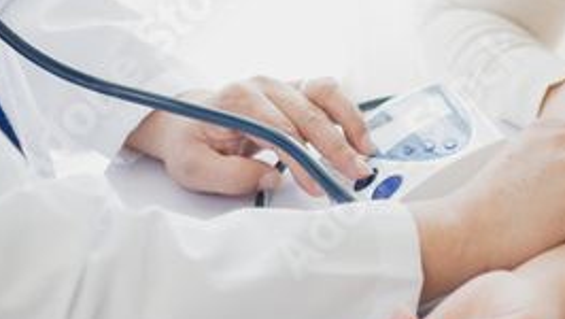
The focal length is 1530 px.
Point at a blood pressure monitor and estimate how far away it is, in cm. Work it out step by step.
Pixel: (425, 145)
Opposite edges: (343, 183), (485, 118)
Span in the image = √((485 - 343)² + (183 - 118)²) = 156 px
Physical span ≈ 13.0 cm
Distance = focal length × physical span / span in the image = 1530 × 13.0 / 156 = 127.5 cm
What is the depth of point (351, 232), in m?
1.123
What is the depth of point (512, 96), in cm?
149.6
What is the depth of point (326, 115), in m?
1.308
